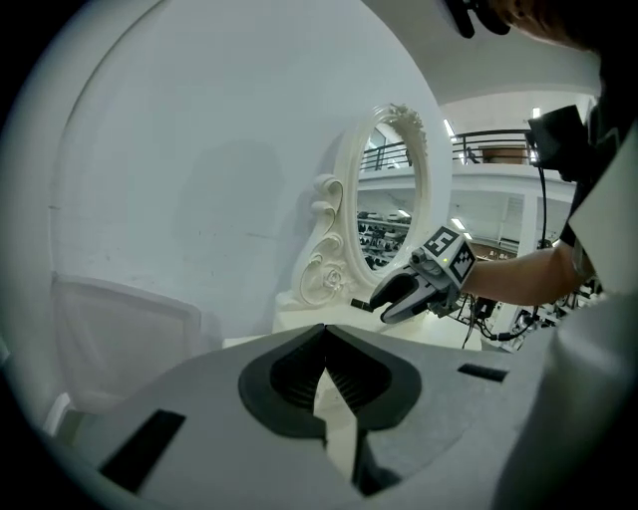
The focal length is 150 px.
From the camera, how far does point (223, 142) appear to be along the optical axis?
0.258m

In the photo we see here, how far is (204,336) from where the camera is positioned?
0.317 metres

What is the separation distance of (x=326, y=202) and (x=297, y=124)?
237 mm

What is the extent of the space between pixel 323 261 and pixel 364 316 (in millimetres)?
216

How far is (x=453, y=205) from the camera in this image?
328.5 cm

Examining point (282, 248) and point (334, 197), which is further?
point (282, 248)

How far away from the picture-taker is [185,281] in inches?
11.01

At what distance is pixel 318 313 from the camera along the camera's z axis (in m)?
0.373

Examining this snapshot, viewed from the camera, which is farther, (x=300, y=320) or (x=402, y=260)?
(x=402, y=260)

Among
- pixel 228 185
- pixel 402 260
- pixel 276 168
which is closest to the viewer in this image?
pixel 228 185

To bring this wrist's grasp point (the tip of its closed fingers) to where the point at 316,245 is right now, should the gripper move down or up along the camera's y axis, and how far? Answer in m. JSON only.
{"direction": "up", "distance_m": 0.070}

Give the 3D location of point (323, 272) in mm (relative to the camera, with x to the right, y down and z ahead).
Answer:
(8, 49, 369)

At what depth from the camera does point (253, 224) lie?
0.339 metres

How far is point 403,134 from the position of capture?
480 millimetres

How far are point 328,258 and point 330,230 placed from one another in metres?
0.071

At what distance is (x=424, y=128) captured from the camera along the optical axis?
0.443 meters

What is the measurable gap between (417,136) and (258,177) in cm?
64.7

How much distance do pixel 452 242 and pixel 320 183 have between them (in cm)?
28.6

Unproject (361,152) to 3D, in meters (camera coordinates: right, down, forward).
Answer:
(0.105, -0.256, 0.337)

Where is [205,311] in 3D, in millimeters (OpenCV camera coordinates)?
(-290, 149, 313)

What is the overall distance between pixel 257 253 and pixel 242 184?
0.168 meters

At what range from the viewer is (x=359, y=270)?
0.435 metres

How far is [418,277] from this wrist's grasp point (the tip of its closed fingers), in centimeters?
21.4

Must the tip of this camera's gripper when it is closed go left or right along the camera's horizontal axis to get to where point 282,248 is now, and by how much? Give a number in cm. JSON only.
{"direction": "left", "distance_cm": 10.7}

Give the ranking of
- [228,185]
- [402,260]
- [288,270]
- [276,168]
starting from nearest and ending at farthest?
[228,185], [276,168], [288,270], [402,260]

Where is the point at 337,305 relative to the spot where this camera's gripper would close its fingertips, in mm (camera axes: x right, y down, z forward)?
(43, 103, 319)

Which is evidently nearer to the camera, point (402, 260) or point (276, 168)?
point (276, 168)
